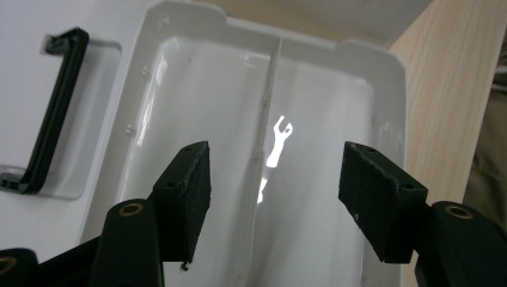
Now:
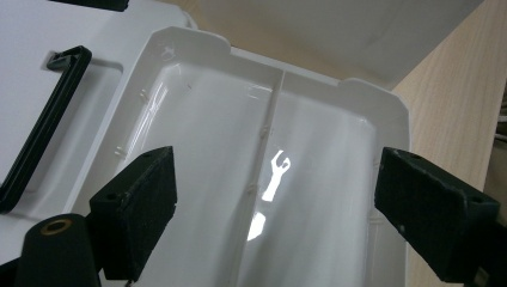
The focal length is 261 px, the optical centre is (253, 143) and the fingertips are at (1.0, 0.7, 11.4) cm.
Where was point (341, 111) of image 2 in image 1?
[339, 74]
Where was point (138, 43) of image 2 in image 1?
[133, 20]
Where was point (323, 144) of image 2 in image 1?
[323, 107]
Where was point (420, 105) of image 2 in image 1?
[418, 61]
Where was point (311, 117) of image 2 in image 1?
[310, 82]
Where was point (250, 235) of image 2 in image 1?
[259, 200]
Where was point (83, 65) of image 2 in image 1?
[82, 47]
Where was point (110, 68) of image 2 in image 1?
[108, 48]
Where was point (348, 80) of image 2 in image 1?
[345, 43]
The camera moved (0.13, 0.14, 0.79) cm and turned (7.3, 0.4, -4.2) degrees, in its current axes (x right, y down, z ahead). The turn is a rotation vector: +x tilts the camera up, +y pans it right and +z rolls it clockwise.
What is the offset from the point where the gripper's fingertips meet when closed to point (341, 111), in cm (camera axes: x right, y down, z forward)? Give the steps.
Same point in image 1: (339, 74)
Lens distortion: small
With the camera's turn undone = (339, 74) rotated by (-7.3, -0.4, 4.2) degrees = (338, 115)
Parallax in y = 115 - 111 = 4 px, too small to triangulate
Depth by eye ≈ 19.3 cm
Right of the camera = (x - centre x) * depth / focal length = (341 - 253) * 19.3 / 261 = 6.5 cm
Down from the camera = (y - centre y) * depth / focal length = (111 - 143) * 19.3 / 261 = -2.4 cm
From the fingertips = (right, down, depth) - fingertips = (6.5, -2.4, 19.3) - (1.0, 0.7, 11.4) = (5.5, -3.1, 7.9) cm
Between the fingers? no
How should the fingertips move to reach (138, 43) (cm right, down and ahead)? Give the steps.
Same point in image 1: (133, 20)
Lens distortion: small
With the camera's turn undone = (133, 20) rotated by (-7.3, -0.4, 4.2) degrees = (145, 50)
Parallax in x = 145 - 138 = 7 px, too small to triangulate
Depth by eye ≈ 18.7 cm
Right of the camera ≈ -8.4 cm
Down from the camera ≈ -7.3 cm
From the fingertips = (right, down, depth) - fingertips = (-8.4, -7.3, 18.7) - (1.0, 0.7, 11.4) = (-9.4, -8.0, 7.3) cm
Between the fingers? no
